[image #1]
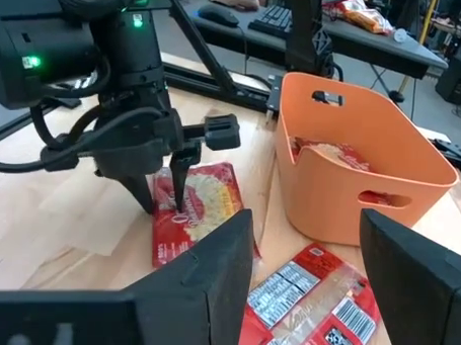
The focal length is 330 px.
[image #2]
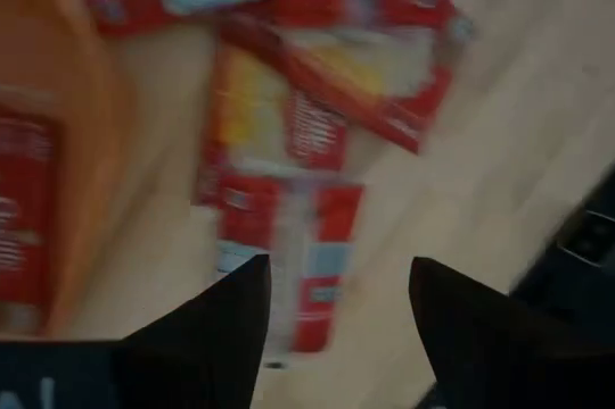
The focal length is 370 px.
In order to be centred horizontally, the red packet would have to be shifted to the right.
